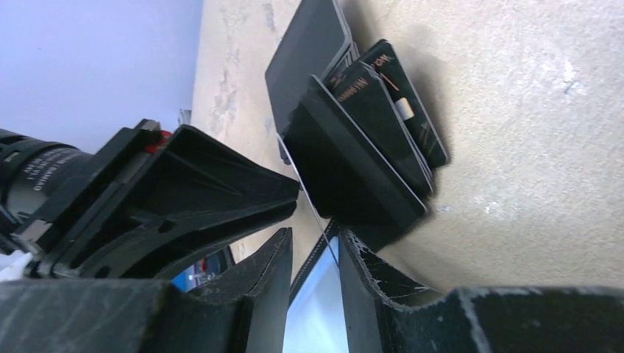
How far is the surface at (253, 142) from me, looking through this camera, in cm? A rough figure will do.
31 centimetres
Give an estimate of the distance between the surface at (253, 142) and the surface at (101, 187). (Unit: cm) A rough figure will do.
17 centimetres
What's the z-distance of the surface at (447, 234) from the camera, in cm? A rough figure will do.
13 centimetres
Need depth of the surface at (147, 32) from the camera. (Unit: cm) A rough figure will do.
53 centimetres
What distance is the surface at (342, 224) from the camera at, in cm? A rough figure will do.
17 centimetres
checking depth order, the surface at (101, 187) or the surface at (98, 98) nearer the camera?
The surface at (101, 187)
